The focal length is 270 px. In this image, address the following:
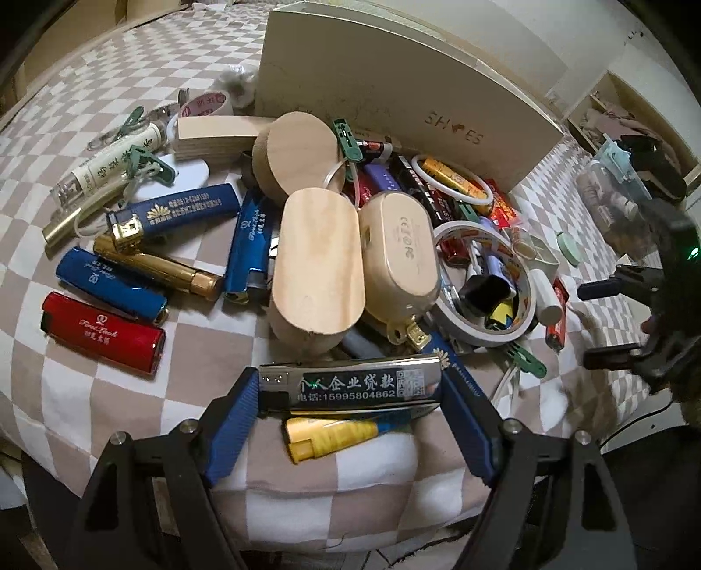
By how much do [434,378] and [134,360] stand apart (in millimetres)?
131

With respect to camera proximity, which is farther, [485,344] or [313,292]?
[485,344]

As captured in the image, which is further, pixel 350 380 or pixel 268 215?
pixel 268 215

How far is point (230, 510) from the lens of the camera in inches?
3.37

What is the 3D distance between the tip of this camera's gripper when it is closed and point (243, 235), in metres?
0.088

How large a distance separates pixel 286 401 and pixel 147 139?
20.4cm

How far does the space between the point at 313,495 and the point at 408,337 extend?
9.3cm

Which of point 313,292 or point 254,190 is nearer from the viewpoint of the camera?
point 313,292

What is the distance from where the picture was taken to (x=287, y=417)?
110mm

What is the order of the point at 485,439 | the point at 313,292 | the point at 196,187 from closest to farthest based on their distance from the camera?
the point at 485,439 < the point at 313,292 < the point at 196,187

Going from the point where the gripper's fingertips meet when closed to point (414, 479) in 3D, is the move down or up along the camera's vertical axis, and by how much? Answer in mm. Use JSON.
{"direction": "down", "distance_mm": 57}

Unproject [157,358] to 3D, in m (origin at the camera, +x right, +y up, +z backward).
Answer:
(-0.085, -0.026, -0.097)

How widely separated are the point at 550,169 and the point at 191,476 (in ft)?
2.431

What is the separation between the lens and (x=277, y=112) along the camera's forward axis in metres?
0.184

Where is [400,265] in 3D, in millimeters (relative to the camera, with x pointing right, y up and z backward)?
(24, 16, -119)

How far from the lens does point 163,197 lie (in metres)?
0.110

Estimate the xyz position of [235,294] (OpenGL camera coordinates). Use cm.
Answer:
(-5.2, 0.3, -11.7)

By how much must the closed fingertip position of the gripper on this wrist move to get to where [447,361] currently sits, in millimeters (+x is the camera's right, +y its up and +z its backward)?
(55, 1, -9)

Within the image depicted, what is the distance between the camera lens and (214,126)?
0.138 m

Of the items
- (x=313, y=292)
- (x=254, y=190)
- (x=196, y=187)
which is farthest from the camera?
(x=254, y=190)

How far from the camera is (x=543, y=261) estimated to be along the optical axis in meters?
0.166

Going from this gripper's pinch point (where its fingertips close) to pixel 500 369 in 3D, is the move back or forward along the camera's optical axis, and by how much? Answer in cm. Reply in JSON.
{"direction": "forward", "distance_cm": 2.6}

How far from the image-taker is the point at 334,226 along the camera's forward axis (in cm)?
12.9

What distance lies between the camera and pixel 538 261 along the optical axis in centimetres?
16.6

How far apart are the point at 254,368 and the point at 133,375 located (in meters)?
0.060

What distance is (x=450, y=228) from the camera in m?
0.170

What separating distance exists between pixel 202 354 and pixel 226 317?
22mm
